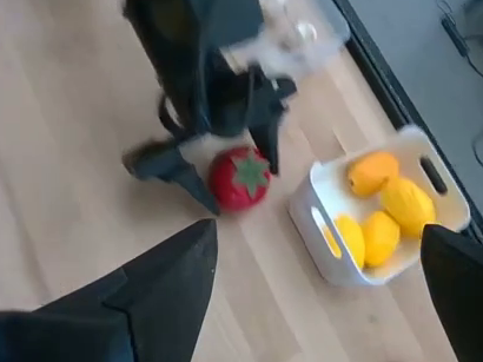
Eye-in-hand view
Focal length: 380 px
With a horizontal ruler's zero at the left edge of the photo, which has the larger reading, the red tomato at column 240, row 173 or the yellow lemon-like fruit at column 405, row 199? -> the yellow lemon-like fruit
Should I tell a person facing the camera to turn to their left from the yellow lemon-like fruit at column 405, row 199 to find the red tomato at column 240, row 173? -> no
